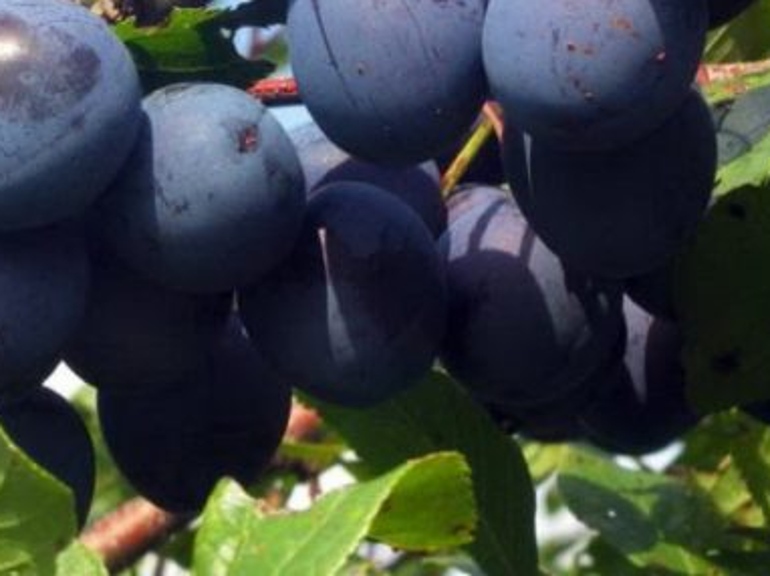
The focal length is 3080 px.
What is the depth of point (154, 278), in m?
0.371
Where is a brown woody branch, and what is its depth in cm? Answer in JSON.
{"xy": [158, 522], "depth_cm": 49.4}
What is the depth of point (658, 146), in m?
0.371
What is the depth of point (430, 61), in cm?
36.2
